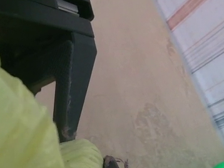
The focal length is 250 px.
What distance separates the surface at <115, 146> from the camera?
roughly 36.8 centimetres
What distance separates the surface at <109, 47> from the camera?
roughly 46.8 centimetres
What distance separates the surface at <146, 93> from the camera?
roughly 45.8 centimetres
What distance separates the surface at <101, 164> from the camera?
roughly 8.5 centimetres
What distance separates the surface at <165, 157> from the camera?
roughly 40.7 centimetres
